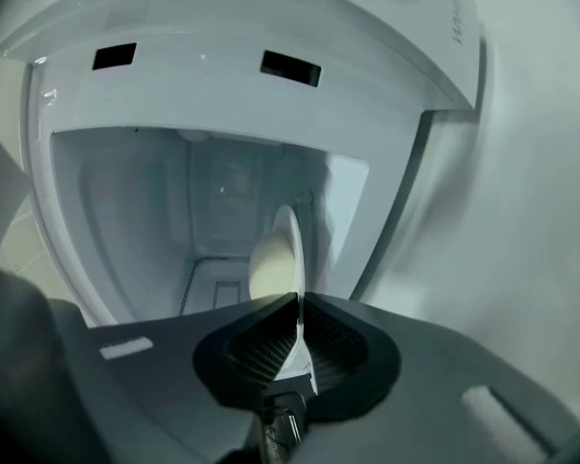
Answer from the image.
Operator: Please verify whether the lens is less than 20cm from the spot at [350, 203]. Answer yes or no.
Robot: yes
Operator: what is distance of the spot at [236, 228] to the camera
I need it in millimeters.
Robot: 393
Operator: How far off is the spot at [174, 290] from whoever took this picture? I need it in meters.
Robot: 0.268
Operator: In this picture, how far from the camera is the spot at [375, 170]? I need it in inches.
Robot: 3.2
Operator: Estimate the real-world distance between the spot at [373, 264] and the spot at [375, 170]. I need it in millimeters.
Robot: 93
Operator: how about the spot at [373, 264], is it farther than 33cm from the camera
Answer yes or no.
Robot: no
